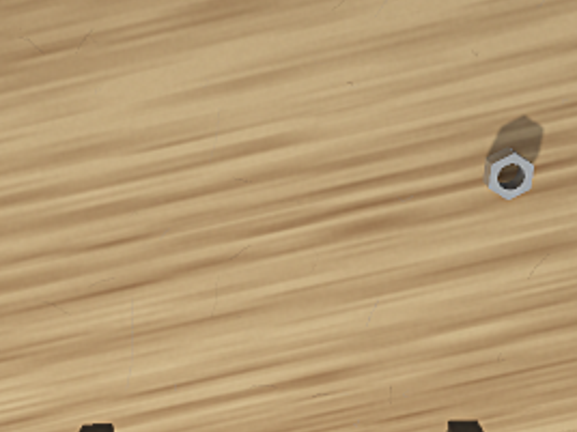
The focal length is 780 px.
Could you estimate how far the nut seen at (517, 181) is from the camera? Round it.
0.29 m.
At what distance from the camera does the surface at (162, 173) appear? Round it.
The camera is 0.29 m from the surface at (162, 173).
What's the depth of the surface at (313, 385) in this frame? Round it.
Depth: 0.33 m.
depth check: the surface at (121, 97) vs the surface at (511, 355), which is farther
The more distant is the surface at (511, 355).
Depth to the surface at (141, 67), please. Round it.
Estimated at 0.28 m.
Give me the range from the camera to the surface at (397, 301). Round it.
Roughly 0.32 m.
